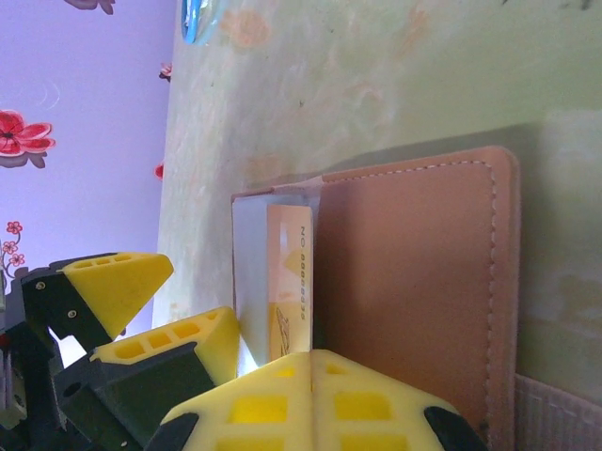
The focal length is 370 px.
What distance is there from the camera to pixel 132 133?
2.062 ft

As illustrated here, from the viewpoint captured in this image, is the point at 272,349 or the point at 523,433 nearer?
the point at 523,433

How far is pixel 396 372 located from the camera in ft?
0.297

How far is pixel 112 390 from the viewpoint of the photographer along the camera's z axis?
0.417 feet

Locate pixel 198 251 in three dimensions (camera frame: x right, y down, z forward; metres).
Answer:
(-0.091, 0.022, 0.315)

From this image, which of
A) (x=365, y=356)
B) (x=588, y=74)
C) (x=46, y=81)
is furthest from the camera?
(x=46, y=81)

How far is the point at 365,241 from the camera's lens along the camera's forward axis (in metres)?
0.103

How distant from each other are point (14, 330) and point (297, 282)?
148 mm

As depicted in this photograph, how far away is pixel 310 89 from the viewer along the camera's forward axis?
14.8 centimetres

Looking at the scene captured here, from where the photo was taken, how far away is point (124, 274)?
23.9 centimetres

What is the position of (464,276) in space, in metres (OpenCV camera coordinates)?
(0.033, 0.010, 0.075)

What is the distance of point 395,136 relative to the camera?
102mm

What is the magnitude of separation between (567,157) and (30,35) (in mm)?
731

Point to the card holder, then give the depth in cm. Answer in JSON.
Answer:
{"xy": [404, 283], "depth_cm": 8.9}

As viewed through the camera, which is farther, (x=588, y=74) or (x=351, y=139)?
(x=351, y=139)

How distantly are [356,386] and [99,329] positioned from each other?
219mm

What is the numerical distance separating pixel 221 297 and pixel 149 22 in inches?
23.43

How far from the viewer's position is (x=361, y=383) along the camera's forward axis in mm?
73
